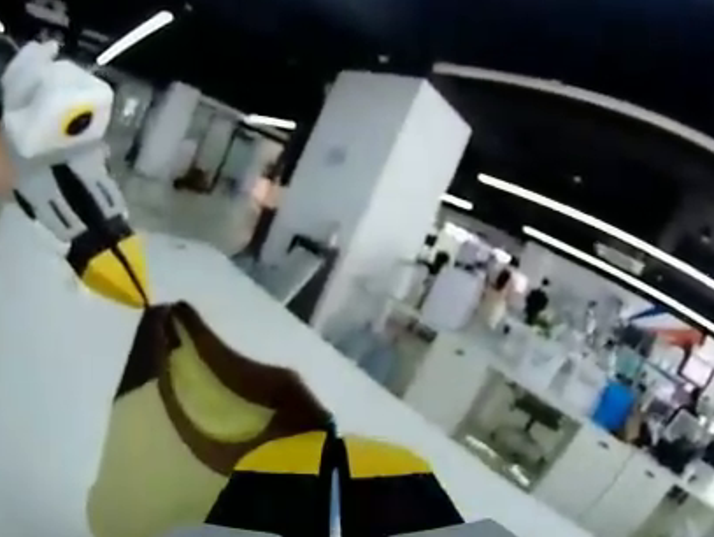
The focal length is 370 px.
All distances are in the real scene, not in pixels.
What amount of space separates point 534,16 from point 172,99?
23.191 feet

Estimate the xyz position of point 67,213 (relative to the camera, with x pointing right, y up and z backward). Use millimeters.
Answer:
(-197, 39, -197)

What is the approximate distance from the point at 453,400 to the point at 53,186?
261.7 centimetres

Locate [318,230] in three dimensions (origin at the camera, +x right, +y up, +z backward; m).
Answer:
(-0.344, 0.338, -3.313)

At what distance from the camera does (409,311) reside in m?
2.69

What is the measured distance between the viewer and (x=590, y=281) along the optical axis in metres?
7.49

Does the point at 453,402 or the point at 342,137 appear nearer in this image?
the point at 453,402

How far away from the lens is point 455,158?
3620 millimetres

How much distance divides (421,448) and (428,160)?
2.87 meters

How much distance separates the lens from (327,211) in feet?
10.77

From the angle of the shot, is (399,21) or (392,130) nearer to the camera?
(399,21)

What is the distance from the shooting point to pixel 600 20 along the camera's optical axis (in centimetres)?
141.5

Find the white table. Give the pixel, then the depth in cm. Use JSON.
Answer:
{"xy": [44, 376], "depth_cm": 51.5}

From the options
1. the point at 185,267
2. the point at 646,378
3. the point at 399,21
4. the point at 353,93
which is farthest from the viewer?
the point at 646,378

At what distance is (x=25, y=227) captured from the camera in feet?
3.27

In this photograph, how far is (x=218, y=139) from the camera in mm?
7448

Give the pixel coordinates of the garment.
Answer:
[158, 455]

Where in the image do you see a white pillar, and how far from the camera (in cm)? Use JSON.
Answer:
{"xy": [369, 192], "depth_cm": 305.2}

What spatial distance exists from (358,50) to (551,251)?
22.969 feet

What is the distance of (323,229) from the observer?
3274 mm
